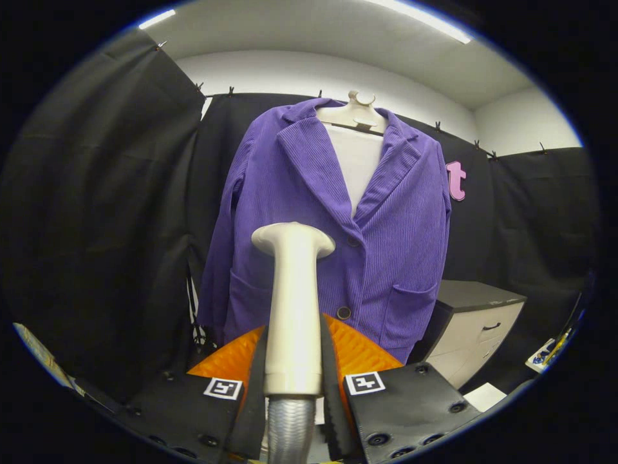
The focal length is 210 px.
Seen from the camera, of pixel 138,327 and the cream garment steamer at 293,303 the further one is pixel 138,327.
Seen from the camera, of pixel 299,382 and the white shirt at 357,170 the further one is the white shirt at 357,170.
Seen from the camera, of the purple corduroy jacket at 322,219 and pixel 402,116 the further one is pixel 402,116.
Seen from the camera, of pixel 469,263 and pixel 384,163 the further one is pixel 469,263.
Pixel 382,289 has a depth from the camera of 318 mm.
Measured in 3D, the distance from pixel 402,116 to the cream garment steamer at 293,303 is 1500 mm.
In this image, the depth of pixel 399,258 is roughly 327 mm.
